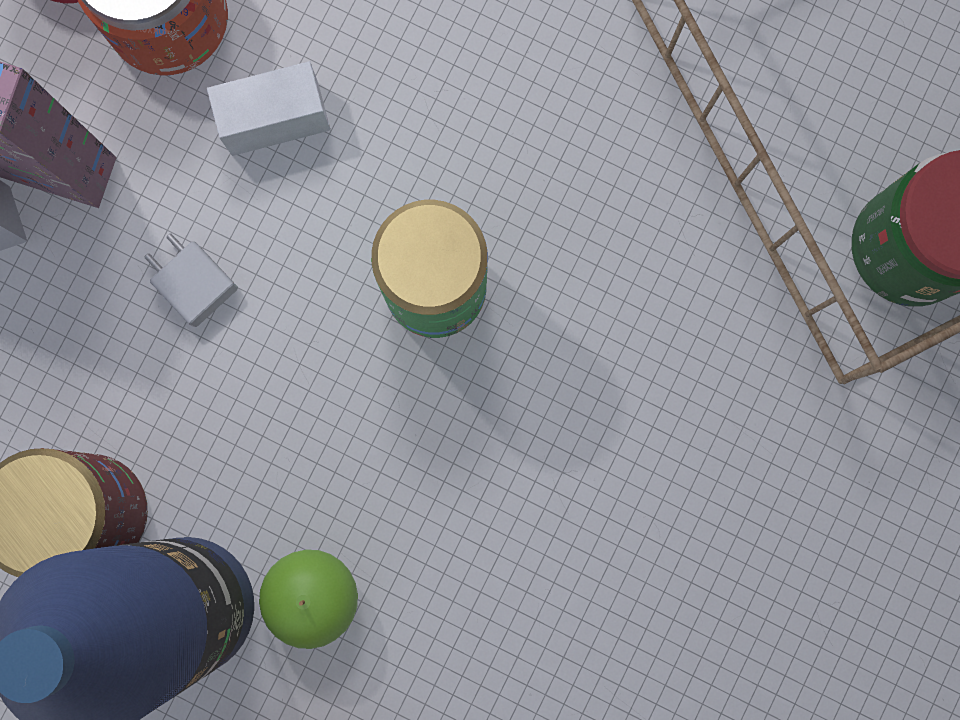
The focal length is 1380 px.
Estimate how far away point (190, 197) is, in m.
0.904
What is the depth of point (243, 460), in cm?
88.7
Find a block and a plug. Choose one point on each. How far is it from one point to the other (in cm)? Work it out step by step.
Block: pixel (268, 108), depth ≈ 86.3 cm
Plug: pixel (191, 282), depth ≈ 87.7 cm
Difference in the image plane ≈ 11.9 cm
Depth difference = 87.7 - 86.3 = 1.4 cm
Distance = sqrt(difference in the image plane^2 + depth difference^2) = sqrt(11.9^2 + 1.4^2) = 12.0 cm
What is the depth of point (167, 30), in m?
0.834
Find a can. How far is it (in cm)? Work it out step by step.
Position in the image: (431, 267)
Edge pixels: (372, 269), (486, 269)
Size in the image = 486 - 372 = 114 px
Actual size ≈ 6.4 cm
Distance = focal length * actual size / size in the image = 1380 * 6.4 / 114 = 77.5 cm
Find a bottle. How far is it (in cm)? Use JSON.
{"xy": [120, 628], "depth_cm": 61.8}
